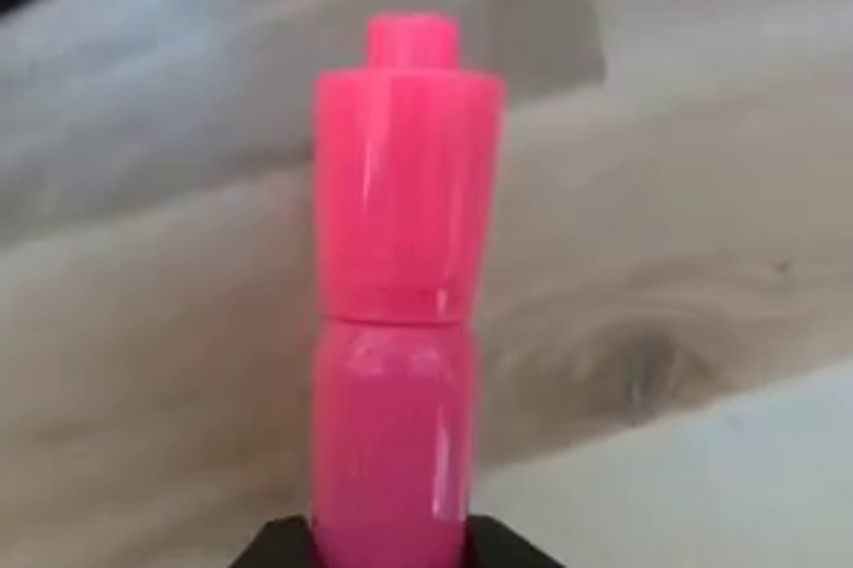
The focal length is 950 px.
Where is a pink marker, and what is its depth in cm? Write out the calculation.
Pixel: (388, 423)
Endpoints: (313, 464), (467, 468)
Size in the image = √((467 - 313)² + (468 - 464)²) = 154 px
Physical size ≈ 1.5 cm
Depth = focal length × physical size / size in the image = 950 × 1.5 / 154 = 9.3 cm
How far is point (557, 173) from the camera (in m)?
0.117
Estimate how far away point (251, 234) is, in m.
0.114
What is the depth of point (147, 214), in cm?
11.2
